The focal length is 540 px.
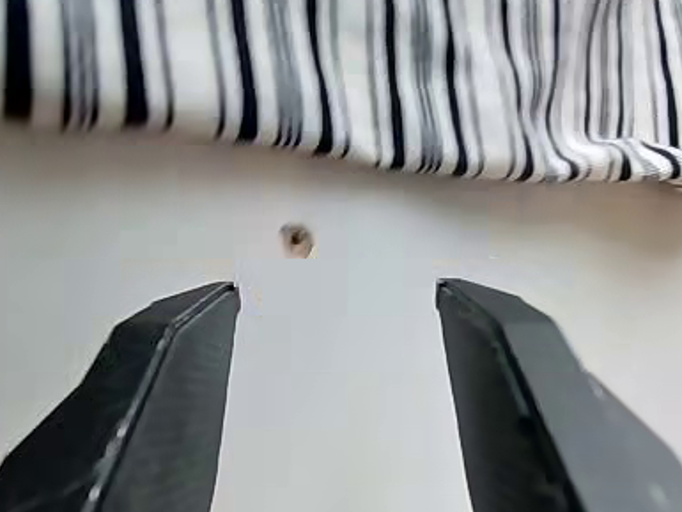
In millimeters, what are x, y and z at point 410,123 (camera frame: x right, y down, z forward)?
(18, -35, 141)

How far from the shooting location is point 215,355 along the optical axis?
0.279 feet

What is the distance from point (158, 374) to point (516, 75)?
0.135 metres

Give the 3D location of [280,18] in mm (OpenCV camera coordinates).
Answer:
(-14, -55, 125)

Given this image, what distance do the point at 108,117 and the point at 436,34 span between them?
0.087 meters

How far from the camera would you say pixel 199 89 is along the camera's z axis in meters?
0.115

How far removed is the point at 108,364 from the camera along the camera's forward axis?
6.7 centimetres

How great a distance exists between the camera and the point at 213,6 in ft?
0.388

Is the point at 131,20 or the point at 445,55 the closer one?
the point at 131,20

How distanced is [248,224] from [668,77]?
6.17 inches

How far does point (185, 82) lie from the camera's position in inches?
4.48

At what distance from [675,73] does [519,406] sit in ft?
0.576

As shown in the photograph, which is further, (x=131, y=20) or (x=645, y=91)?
(x=645, y=91)

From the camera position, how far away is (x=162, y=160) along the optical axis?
11.6 cm

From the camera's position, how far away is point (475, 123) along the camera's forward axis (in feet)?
0.489

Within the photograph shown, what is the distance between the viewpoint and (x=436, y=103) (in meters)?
0.144

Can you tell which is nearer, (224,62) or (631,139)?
(224,62)

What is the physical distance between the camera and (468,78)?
0.149 meters

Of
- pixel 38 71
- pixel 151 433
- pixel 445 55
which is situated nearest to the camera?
pixel 151 433

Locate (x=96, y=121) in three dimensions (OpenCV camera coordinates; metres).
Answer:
(-0.049, -0.027, 0.109)

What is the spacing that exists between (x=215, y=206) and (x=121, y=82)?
31mm

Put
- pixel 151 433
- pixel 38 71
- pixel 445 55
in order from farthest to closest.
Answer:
pixel 445 55, pixel 38 71, pixel 151 433

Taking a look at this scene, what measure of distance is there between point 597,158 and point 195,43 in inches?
4.85
